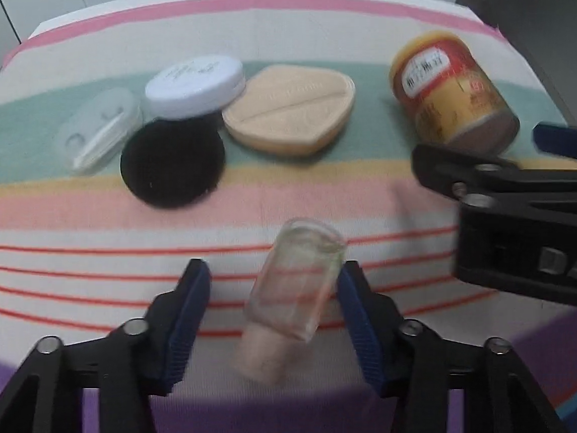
If the image were rotated 180 degrees in its own plane, which side of the white round compact at 196,86 would the beige compact at 292,109 be on, left or right? Answer in JSON.
=> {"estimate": "left"}
Would it be false to say the white round compact at 196,86 is to the left of the small bottle at 308,257 from the camera's view? Answer in JSON.
=> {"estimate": "no"}
With a gradient filter shading the lower part of the frame, which of the small bottle at 308,257 or the white round compact at 196,86 receives heavier shading? Answer in JSON.
=> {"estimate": "the small bottle"}
Leaving out the nearer of the beige cap at 274,350 and the beige compact at 292,109 to the camera, is the beige cap at 274,350 the one left? Answer in JSON.
=> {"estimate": "no"}
